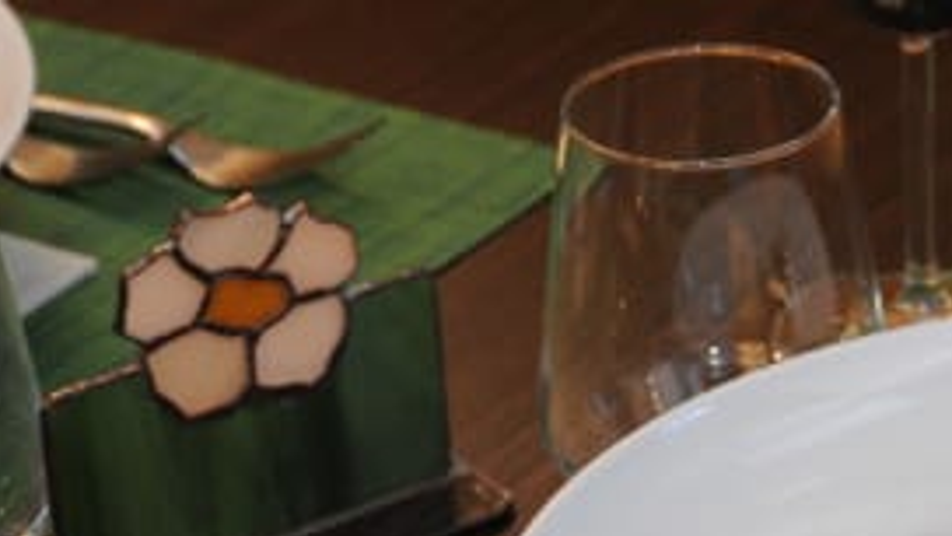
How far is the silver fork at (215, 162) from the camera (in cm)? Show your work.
Opposite edges: (33, 99), (381, 125)
Real size ≈ 11.0 cm
Size in the image = √((381 − 33)² + (125 − 99)²) = 349 px
Focal length ≈ 4410 px
Distance from the camera = focal length × real size ÷ size in the image = 4410 × 11.0 ÷ 349 = 139.0 cm
